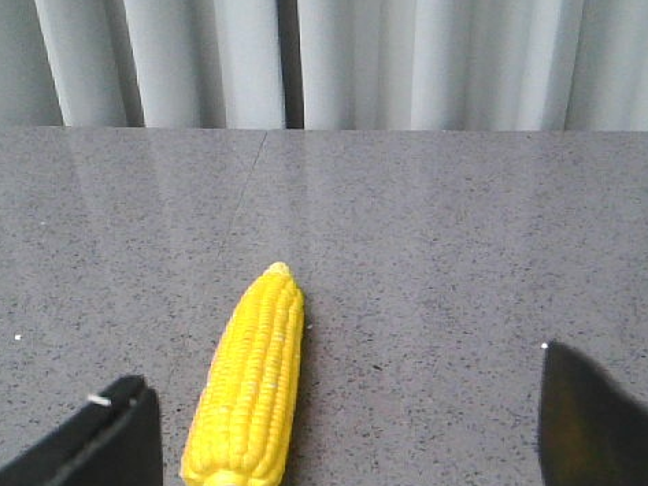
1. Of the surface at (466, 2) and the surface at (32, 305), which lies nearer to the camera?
the surface at (32, 305)
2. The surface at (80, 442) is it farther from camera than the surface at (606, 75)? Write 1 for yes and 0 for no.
0
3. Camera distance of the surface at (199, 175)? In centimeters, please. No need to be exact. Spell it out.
sixty-four centimetres
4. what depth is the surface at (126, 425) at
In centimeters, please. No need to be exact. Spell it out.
ten centimetres
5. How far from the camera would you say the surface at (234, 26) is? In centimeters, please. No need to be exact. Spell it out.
sixty-eight centimetres
